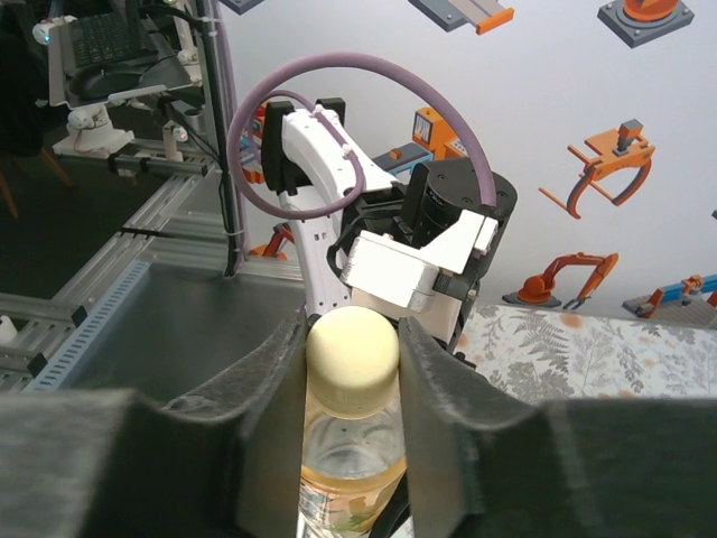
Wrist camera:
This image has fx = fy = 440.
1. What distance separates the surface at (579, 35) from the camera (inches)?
24.6
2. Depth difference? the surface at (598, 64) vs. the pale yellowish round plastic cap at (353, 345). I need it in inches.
20.3
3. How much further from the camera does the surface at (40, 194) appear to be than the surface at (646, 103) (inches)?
75.3
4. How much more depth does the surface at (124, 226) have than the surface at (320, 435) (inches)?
34.0
